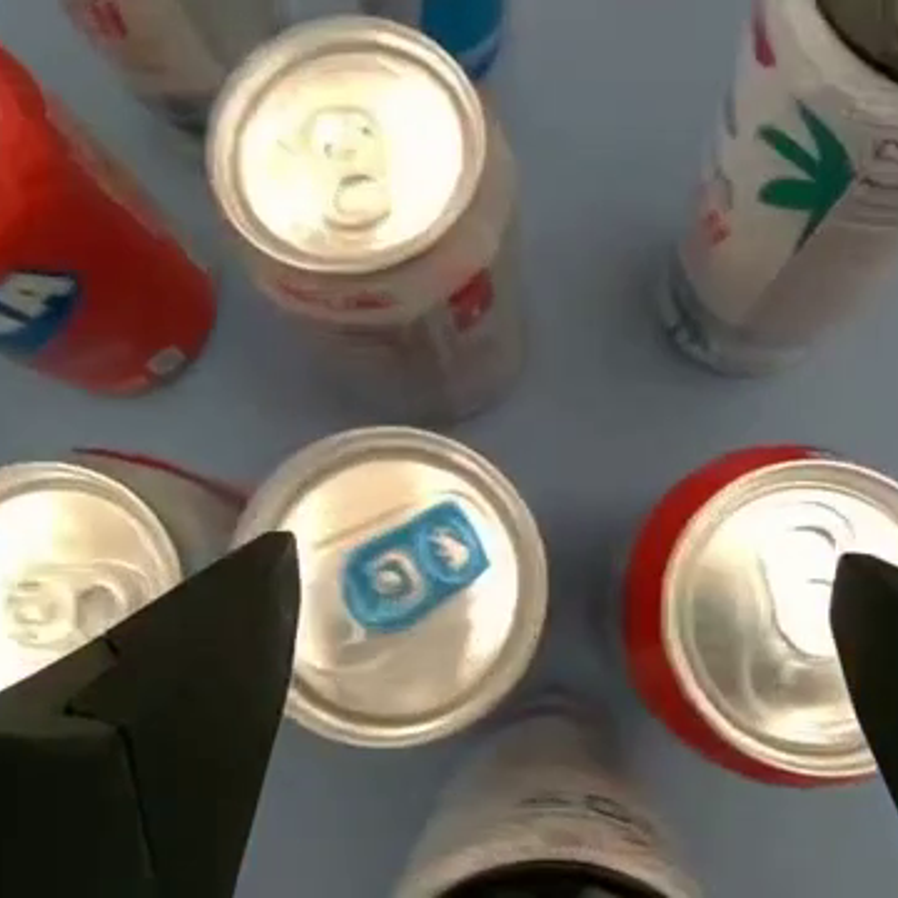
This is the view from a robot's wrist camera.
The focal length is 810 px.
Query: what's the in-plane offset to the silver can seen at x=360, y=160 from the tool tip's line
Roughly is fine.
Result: left: 4 centimetres and up: 5 centimetres
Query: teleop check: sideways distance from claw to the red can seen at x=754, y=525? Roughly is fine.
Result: right: 3 centimetres
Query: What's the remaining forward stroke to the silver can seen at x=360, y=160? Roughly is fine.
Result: approx. 7 centimetres
